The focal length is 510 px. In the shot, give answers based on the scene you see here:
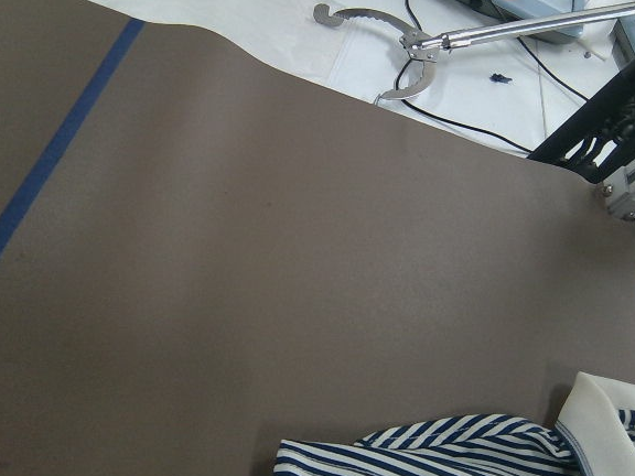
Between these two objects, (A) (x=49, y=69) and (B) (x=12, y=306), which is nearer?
(B) (x=12, y=306)

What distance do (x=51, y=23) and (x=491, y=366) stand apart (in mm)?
351

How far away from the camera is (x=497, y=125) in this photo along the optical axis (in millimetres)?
587

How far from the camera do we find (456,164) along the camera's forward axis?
1.234ft

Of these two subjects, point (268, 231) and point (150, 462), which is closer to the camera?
point (150, 462)

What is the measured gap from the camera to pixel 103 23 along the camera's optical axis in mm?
350

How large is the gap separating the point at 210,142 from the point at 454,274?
17.6cm

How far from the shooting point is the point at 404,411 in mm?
269

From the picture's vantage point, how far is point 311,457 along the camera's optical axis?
23.3cm

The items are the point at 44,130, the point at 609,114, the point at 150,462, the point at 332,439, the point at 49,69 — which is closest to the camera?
the point at 150,462

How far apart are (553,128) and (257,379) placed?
0.52 metres

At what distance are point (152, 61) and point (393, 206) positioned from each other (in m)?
0.19

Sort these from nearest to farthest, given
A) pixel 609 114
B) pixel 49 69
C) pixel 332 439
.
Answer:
pixel 332 439 → pixel 49 69 → pixel 609 114

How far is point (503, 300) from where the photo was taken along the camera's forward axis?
324 mm

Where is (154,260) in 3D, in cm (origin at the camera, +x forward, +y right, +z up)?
(27.4, -8.6, -1.2)

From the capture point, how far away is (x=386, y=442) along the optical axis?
255 mm

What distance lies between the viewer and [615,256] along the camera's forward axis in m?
0.37

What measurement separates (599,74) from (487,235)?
50.2 centimetres

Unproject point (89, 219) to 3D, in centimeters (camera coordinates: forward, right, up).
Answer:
(27.5, -12.1, 1.0)

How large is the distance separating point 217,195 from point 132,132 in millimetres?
65

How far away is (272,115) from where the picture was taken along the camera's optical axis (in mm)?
350

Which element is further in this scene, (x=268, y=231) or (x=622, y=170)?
(x=622, y=170)

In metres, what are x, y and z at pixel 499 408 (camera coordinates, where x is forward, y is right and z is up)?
(0.286, 0.103, -0.097)
